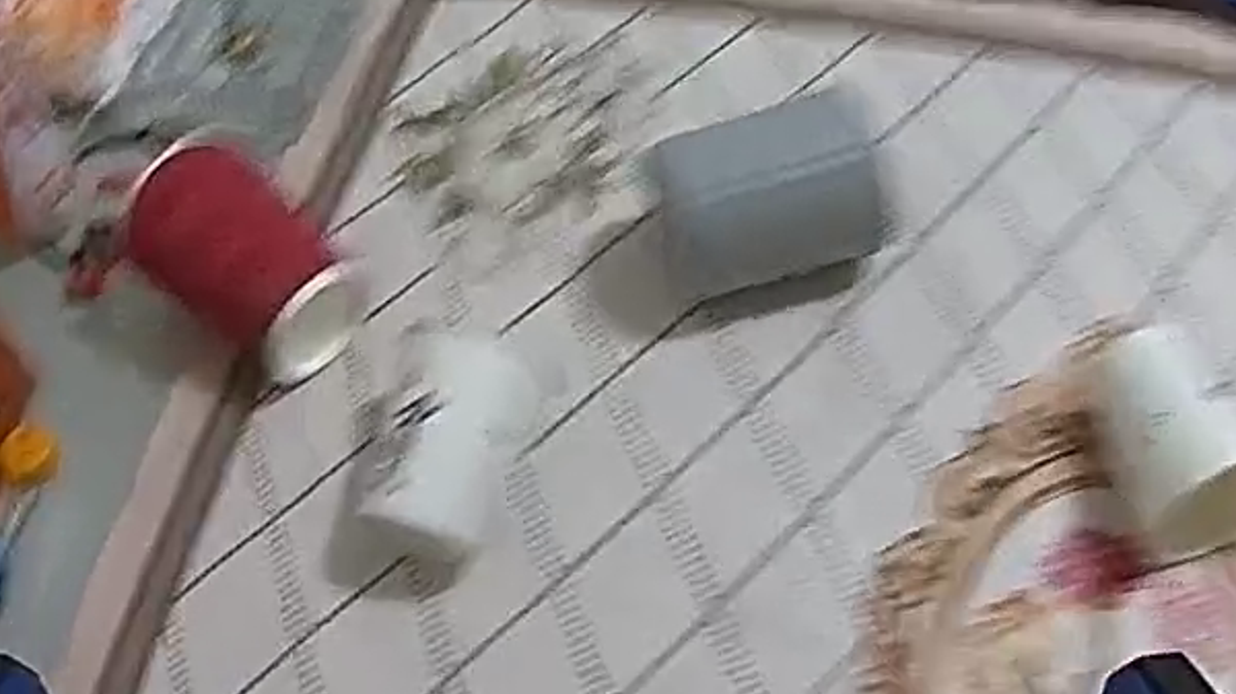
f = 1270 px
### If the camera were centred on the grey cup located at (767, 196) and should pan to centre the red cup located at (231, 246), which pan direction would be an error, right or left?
right

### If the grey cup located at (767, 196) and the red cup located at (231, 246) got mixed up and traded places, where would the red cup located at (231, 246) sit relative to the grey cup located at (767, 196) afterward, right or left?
right

